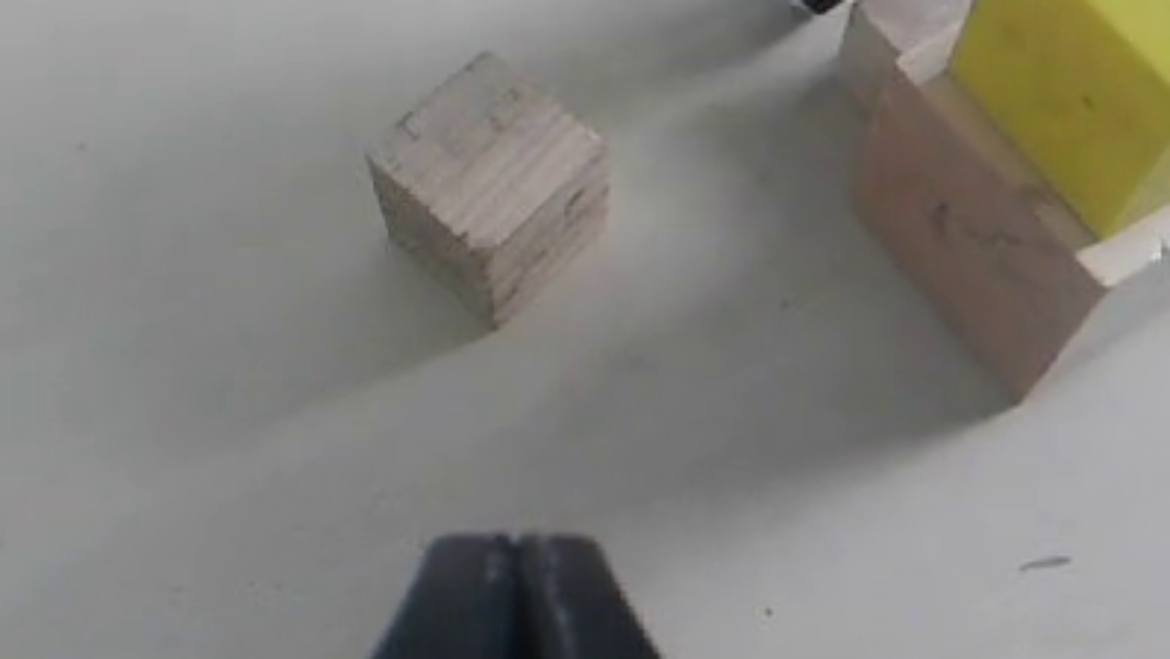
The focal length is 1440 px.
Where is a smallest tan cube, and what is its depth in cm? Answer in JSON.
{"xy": [489, 175], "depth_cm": 40.3}
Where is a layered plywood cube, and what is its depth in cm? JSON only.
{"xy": [1024, 280], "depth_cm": 37.7}
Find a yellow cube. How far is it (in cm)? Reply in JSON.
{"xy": [1168, 13], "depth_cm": 30.8}
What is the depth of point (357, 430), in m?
0.42
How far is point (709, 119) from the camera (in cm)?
46.4
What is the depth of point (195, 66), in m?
0.48
